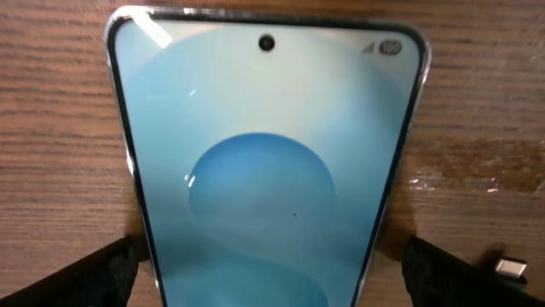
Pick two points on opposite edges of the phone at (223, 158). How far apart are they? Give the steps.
Real size ≈ 7.7 cm
Opposite edges: (128, 155), (396, 166)
Size in pixels = √((396 - 128)² + (166 - 155)²) = 268 px
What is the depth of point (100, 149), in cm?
8.0
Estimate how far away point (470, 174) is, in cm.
8.3
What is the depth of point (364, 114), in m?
0.072
